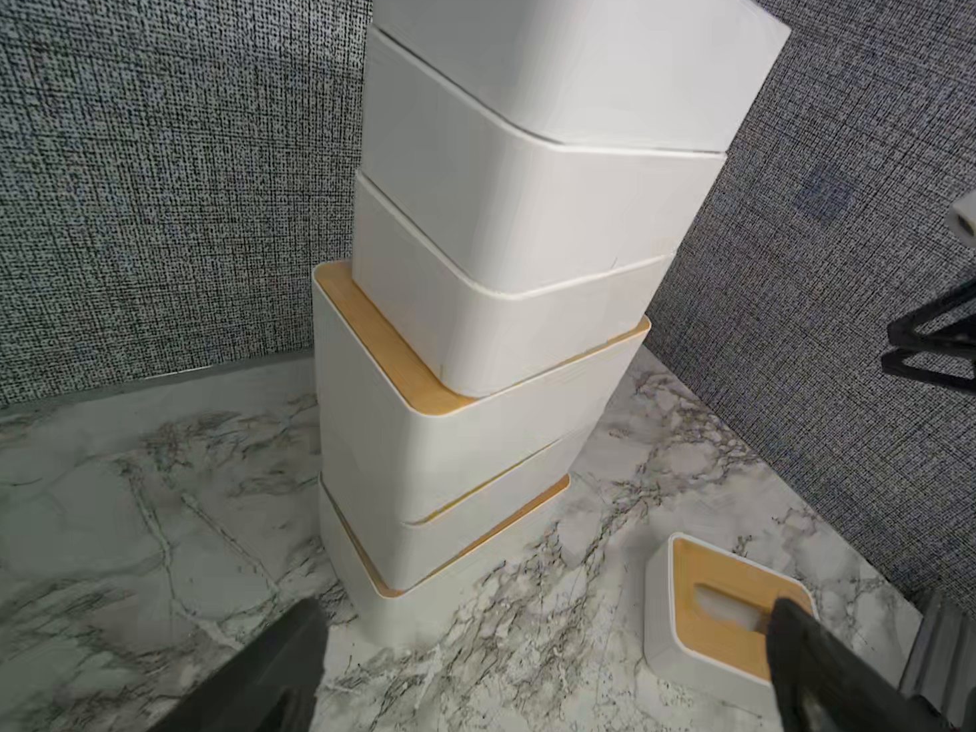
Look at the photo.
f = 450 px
**find the forward offset of the top box @ x=609, y=51 from the fingertips along the gripper's axis
I need it in centimeters. A rough figure will do.**
12

**Alignment to the top box @ x=609, y=51, two components please: lateral and vertical. I need it in centimeters. A rough figure will do. Positive means left and down.**
[-3, -11]

